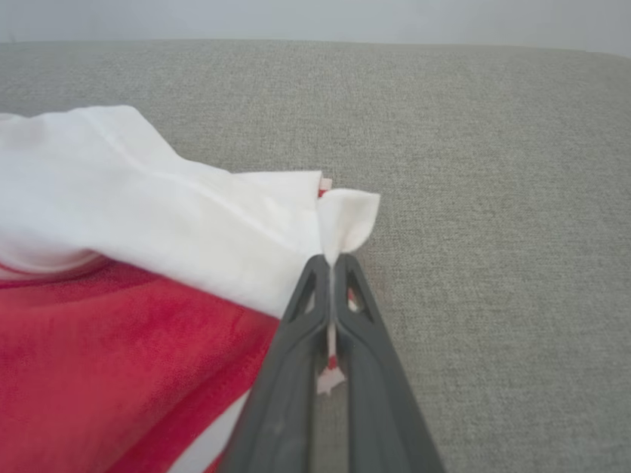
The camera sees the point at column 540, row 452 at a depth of 10.3 cm.
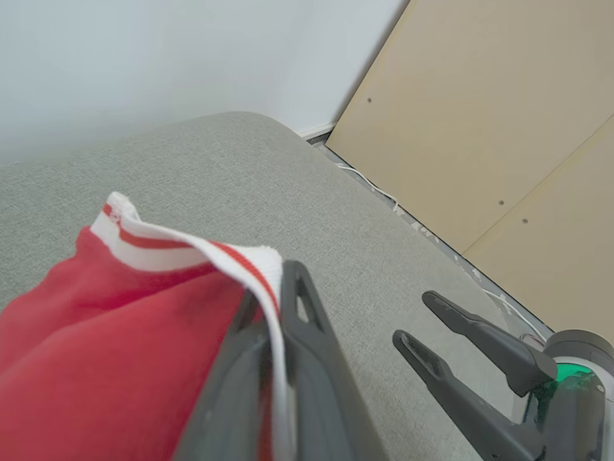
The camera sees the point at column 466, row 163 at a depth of 107.9 cm.
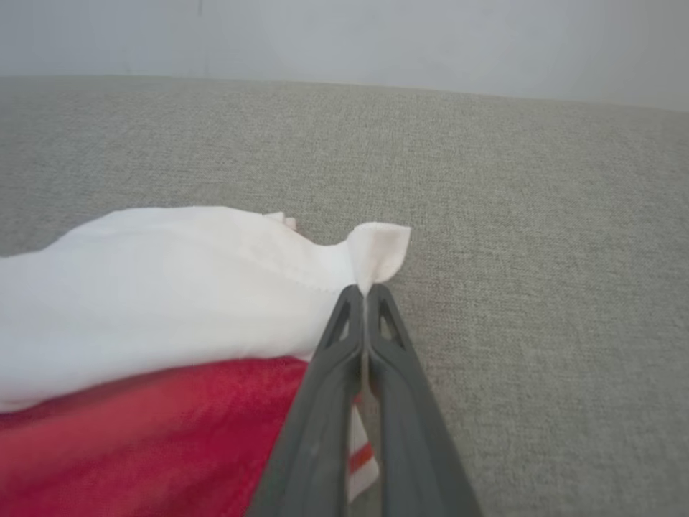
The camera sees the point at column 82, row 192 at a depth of 16.4 cm.
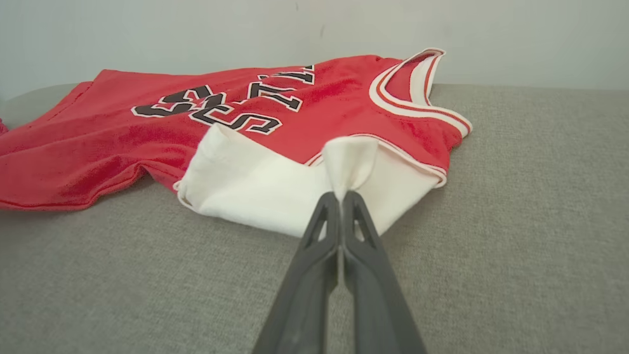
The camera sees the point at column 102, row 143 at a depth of 22.9 cm.
